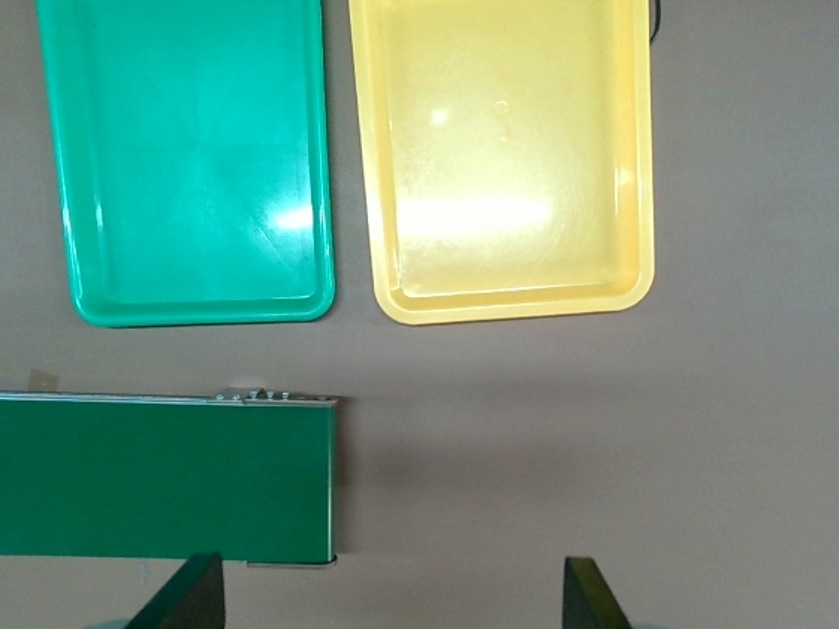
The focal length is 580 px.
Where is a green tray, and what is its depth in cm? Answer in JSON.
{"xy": [189, 126], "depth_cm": 55.0}
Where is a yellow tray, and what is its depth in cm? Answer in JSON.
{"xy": [504, 108], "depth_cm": 54.7}
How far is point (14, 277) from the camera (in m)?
0.569
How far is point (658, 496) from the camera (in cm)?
59.9
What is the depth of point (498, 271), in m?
0.570
